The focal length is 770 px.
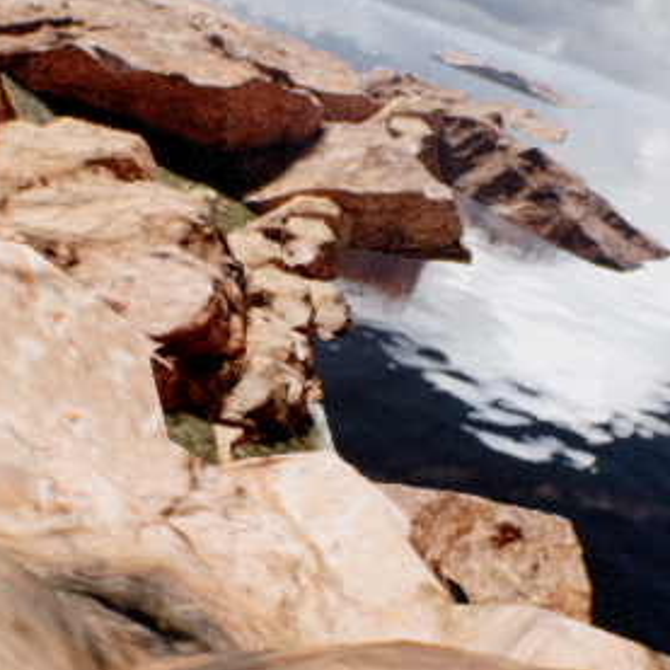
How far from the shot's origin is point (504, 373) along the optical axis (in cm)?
6783

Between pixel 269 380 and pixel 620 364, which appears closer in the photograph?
pixel 269 380

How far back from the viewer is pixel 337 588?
40.0ft

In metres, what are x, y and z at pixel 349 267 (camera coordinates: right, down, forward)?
(1.21, -6.53, 78.30)

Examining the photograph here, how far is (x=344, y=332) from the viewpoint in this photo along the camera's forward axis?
64.0 m

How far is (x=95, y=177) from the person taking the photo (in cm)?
5867

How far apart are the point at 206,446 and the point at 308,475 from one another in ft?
85.1

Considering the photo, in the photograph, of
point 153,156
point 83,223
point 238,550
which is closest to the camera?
point 238,550

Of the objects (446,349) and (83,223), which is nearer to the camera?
(83,223)

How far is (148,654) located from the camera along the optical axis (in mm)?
7129

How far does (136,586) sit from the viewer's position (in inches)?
345

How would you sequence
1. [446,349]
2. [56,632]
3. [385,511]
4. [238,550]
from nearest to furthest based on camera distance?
[56,632] → [238,550] → [385,511] → [446,349]

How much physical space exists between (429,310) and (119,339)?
196 feet

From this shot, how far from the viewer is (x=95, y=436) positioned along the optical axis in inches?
549

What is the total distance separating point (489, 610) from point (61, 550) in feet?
21.3

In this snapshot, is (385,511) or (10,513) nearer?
(10,513)

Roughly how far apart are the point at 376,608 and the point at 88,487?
4805 millimetres

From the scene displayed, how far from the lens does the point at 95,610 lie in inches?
303

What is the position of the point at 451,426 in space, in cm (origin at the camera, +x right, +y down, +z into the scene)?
(829, 688, 5677)

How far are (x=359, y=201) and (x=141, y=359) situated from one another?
6490 cm

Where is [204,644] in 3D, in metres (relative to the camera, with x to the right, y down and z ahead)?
(-1.45, 3.43, 8.25)

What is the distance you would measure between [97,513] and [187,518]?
181cm

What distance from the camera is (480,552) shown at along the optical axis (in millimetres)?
43901
